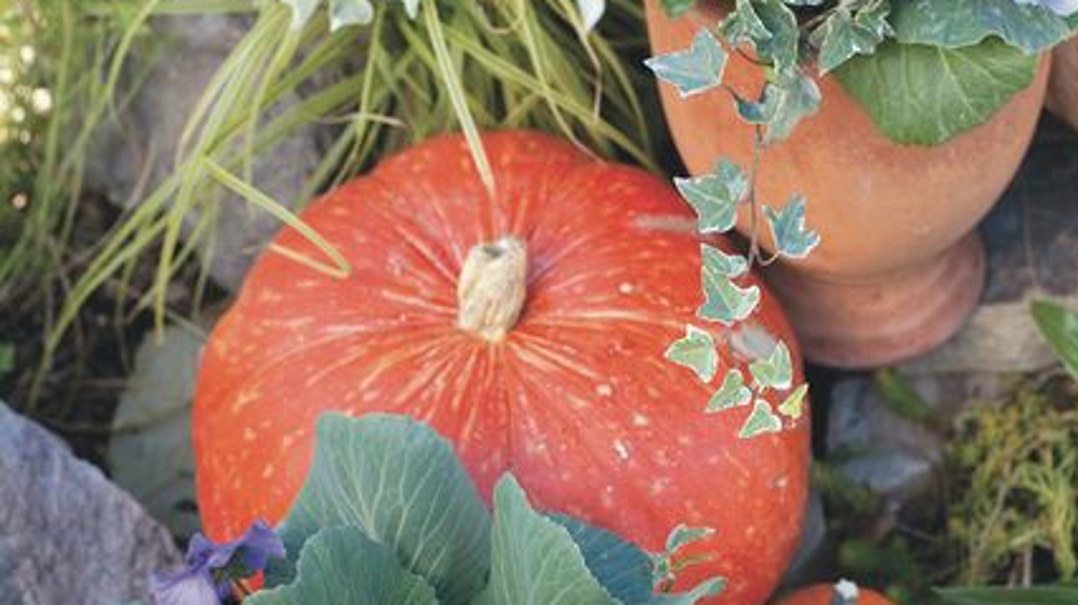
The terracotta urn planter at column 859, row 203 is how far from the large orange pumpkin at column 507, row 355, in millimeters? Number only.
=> 213
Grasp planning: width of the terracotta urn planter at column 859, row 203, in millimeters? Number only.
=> 245
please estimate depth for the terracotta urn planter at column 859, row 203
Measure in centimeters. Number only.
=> 160.3
